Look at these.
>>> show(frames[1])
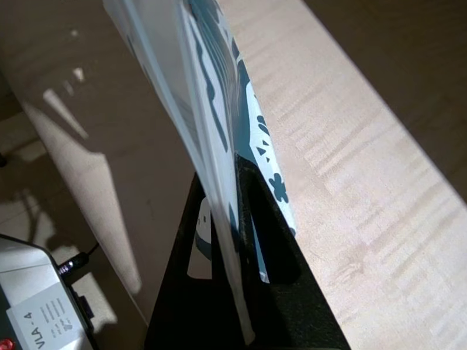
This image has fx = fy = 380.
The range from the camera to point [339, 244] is 0.232 m.
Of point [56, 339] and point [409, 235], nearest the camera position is point [409, 235].
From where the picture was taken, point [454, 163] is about 0.276 m away.
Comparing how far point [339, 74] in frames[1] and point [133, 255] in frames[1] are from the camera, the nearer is point [133, 255] in frames[1].
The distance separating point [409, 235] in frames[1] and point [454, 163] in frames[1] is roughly 0.070 m.
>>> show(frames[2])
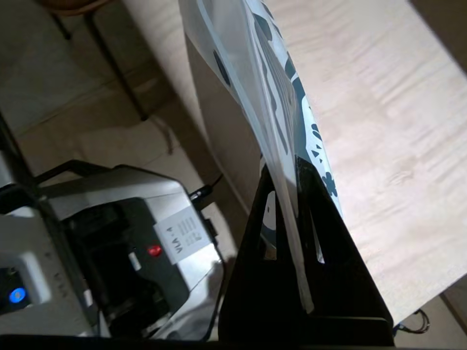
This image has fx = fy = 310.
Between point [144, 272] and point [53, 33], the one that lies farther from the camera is point [53, 33].
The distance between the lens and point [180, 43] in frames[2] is 0.265 m.
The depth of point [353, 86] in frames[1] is 0.276 m.
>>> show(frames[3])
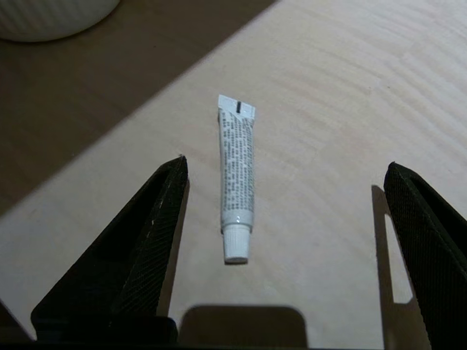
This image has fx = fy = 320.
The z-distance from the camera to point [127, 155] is 0.141 m.
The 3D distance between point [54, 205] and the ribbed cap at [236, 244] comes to 0.076 m.
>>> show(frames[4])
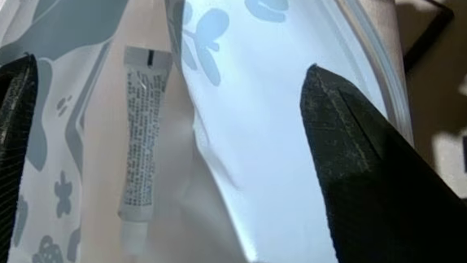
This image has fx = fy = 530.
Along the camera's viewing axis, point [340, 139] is 0.104 m out.
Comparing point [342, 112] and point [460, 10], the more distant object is point [460, 10].
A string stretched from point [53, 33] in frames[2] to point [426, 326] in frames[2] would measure 1.524 m.
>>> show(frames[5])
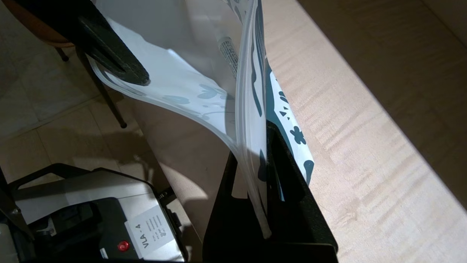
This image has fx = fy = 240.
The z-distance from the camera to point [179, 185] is 0.209 m.
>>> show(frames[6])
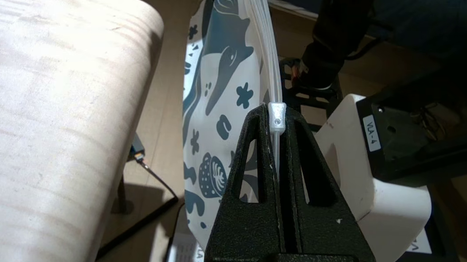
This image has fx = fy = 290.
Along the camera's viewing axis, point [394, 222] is 0.248 m out.
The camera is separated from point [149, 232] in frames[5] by 0.627 m.
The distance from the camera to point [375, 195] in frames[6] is 0.237 m.
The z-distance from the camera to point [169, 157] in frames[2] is 1.009 m.
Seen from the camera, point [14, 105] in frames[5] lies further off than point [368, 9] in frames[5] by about 0.687 m.
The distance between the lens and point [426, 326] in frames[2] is 0.850 m.
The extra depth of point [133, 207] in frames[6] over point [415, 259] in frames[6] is 0.530 m.
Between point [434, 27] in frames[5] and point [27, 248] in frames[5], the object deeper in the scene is point [27, 248] in frames[5].
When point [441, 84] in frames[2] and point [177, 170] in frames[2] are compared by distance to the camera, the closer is point [441, 84] in frames[2].
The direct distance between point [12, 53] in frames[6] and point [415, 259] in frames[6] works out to 0.563 m.
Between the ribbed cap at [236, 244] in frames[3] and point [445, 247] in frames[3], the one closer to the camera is point [445, 247] in frames[3].
